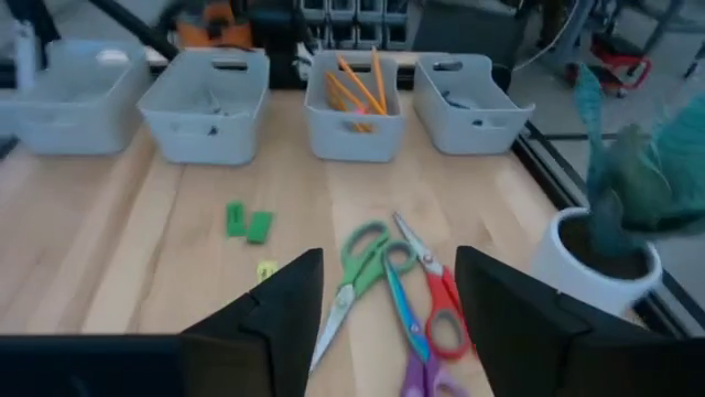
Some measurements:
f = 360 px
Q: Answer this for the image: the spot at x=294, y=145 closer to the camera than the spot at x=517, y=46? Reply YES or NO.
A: YES
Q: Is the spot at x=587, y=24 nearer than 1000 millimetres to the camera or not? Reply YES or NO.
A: NO
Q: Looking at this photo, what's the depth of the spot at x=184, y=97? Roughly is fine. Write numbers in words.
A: five hundred fifty-six millimetres
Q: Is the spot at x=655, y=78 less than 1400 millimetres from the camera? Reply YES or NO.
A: NO
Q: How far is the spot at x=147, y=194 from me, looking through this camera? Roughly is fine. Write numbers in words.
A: four hundred thirty-three millimetres
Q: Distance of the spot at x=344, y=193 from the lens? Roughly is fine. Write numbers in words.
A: four hundred sixty-two millimetres
